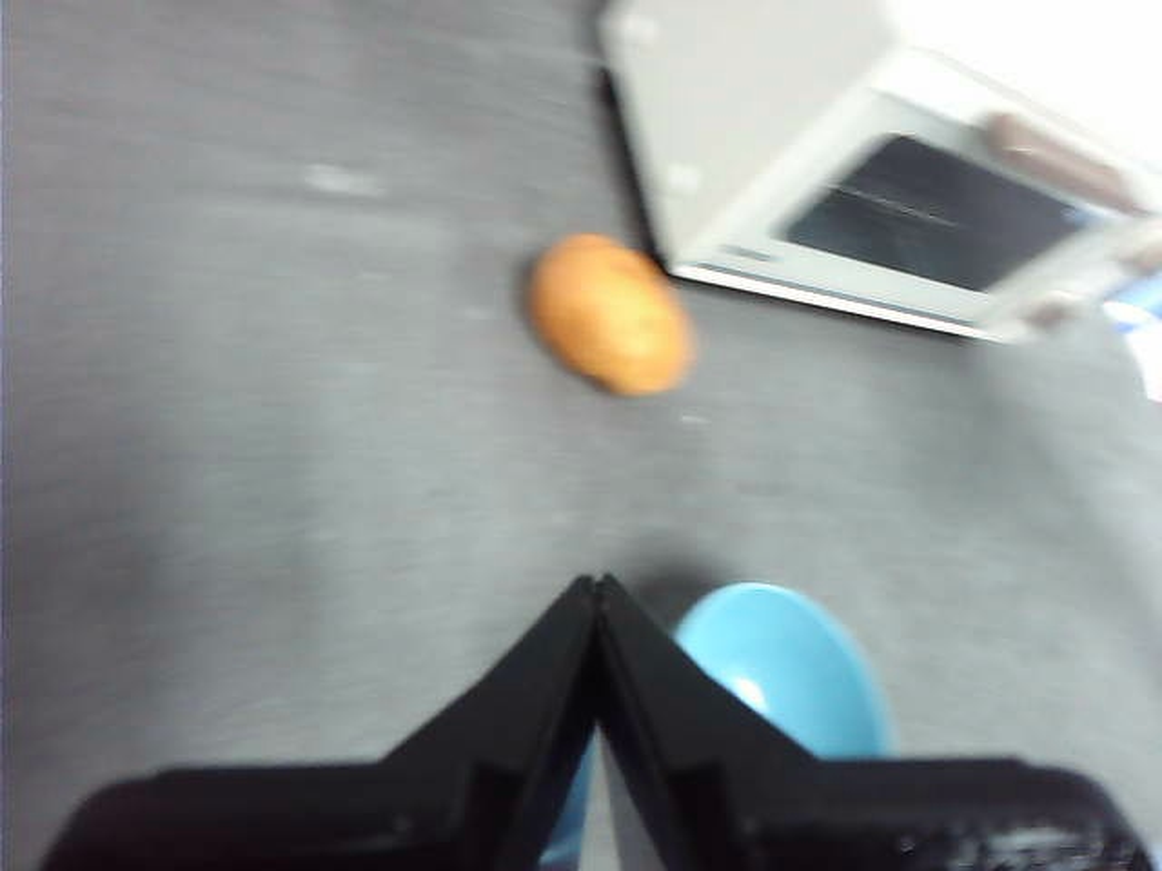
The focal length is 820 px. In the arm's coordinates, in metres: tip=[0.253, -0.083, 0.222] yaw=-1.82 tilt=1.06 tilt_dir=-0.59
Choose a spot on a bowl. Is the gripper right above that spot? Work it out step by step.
Bowl: at (790, 666)
Where the gripper would land: (267, 845)
Offset right in the picture ≈ 0.217 m
Offset up in the picture ≈ 0.089 m
Picture right, in the arm's axes = (cos(yaw), sin(yaw)) = (cos(-1.82), sin(-1.82)) = (-0.247, -0.969)
Picture up, in the arm's axes = (-sin(yaw), cos(yaw)) = (0.969, -0.247)
Move = offset right · picture right + offset up · picture up = 0.217 · (-0.247, -0.969) + 0.089 · (0.969, -0.247) = (0.033, -0.232) m
Target = tip + move = (0.253, -0.083) + (0.033, -0.232) = (0.286, -0.315) m
Length of the move = √(0.033² + (-0.232)²) = 0.234 m
Lined up (within 0.02 m)? 0.234 ≥ 0.02, so no
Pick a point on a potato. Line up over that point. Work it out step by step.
Potato: at (610, 313)
Where the gripper would land: (267, 845)
Offset right in the picture ≈ 0.101 m
Offset up in the picture ≈ 0.242 m
Picture right, in the arm's axes = (cos(yaw), sin(yaw)) = (cos(-1.82), sin(-1.82)) = (-0.247, -0.969)
Picture up, in the arm's axes = (-sin(yaw), cos(yaw)) = (0.969, -0.247)
Move = offset right · picture right + offset up · picture up = 0.101 · (-0.247, -0.969) + 0.242 · (0.969, -0.247) = (0.210, -0.158) m
Target = tip + move = (0.253, -0.083) + (0.210, -0.158) = (0.463, -0.241) m
Length of the move = √(0.210² + (-0.158)²) = 0.263 m
Lined up before the move (within 0.02 m)? 0.263 ≥ 0.02, so no
